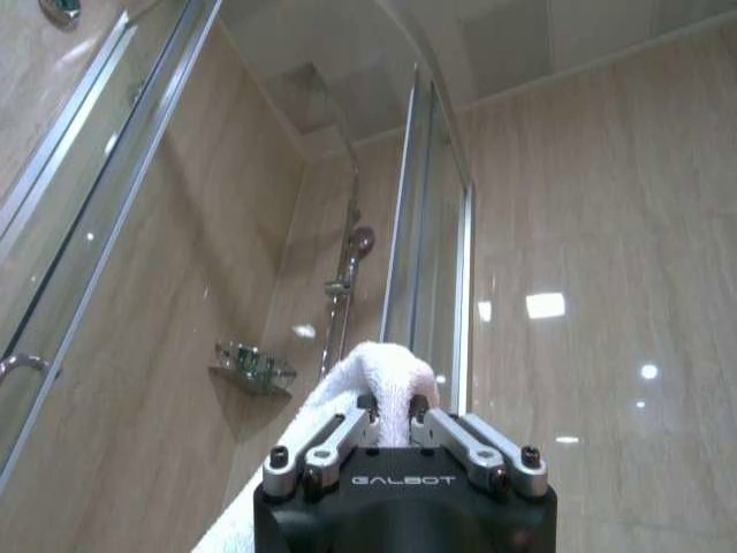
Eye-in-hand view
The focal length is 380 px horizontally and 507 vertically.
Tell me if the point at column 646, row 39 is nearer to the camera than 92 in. yes
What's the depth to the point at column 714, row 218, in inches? The distance between the lens and the point at column 714, row 218 is 39.6 in.
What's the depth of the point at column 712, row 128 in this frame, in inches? In this image, the depth of the point at column 712, row 128 is roughly 43.3 in.
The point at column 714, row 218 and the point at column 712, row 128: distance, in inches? Taking depth into account, the point at column 714, row 218 and the point at column 712, row 128 are 9.6 in apart.
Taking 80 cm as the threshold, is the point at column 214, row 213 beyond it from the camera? yes
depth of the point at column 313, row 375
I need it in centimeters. Seen from the camera, the point at column 313, row 375 lies at a depth of 138.0 cm.
